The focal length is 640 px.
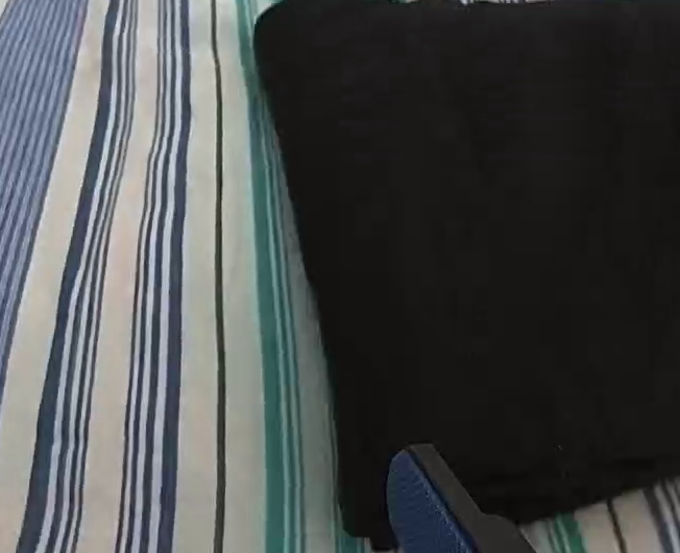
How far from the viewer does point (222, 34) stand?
1.075 ft

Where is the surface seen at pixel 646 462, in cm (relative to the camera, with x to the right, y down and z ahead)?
(10.8, 6.0, 19.7)

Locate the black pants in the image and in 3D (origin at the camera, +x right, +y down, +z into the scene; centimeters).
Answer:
(579, 234), at (9.0, -1.5, 22.9)

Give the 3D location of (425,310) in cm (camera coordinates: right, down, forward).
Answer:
(2.9, 1.1, 21.6)

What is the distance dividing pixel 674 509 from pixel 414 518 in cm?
14.4

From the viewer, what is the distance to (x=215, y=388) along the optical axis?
0.694ft

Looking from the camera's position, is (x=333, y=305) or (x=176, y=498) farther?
(x=333, y=305)

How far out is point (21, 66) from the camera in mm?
306

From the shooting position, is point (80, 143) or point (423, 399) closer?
point (423, 399)

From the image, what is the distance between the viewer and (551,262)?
224 millimetres

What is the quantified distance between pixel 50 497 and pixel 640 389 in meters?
0.196

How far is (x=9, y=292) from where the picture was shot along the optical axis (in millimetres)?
225

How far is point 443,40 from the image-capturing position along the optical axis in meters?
0.293

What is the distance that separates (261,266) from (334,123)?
7.1 cm

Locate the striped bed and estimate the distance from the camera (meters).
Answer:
(5, 234), 0.241 meters

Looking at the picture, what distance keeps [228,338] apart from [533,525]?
123 mm

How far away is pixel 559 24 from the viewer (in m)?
0.299

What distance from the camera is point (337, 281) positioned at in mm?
231

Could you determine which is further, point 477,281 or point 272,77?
point 272,77
